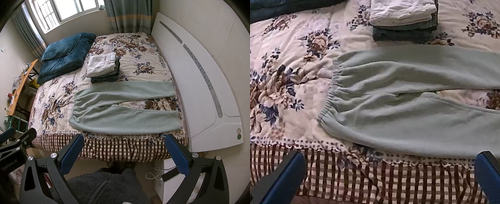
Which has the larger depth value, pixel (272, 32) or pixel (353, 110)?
Pixel (272, 32)
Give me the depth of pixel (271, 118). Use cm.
~79.1 centimetres
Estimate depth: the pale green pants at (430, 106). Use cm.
~74.4 centimetres
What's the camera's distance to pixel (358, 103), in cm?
~77.9 centimetres
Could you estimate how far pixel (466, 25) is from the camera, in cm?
~87.3 centimetres
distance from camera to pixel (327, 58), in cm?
~84.5 centimetres
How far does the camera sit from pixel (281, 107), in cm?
~80.6 centimetres
